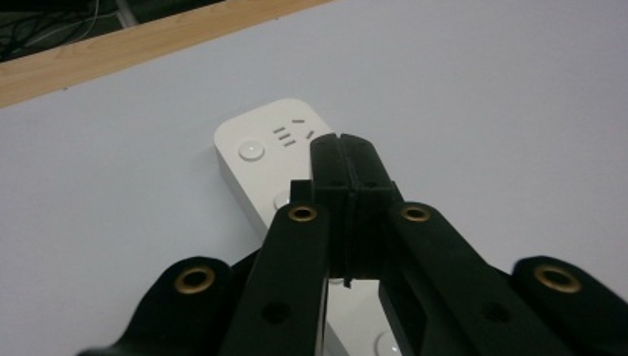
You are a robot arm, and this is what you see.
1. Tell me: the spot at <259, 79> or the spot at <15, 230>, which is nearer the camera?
spot at <15, 230>
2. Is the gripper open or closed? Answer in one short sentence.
The gripper is closed, with its fingertips together.
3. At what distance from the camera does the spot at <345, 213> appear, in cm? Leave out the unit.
8.3
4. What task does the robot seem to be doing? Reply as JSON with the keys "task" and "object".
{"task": "reaching over a power strip, possibly to press a switch or handle it", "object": "white power strip"}
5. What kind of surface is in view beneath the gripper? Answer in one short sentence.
It is a plain, pale grey or white surface with a light wood edge.
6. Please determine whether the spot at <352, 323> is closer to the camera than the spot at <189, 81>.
Yep
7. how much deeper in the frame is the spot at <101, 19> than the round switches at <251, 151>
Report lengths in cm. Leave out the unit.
128.9
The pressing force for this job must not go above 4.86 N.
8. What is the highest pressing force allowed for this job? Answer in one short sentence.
The highest pressing force allowed is 4.86 N.
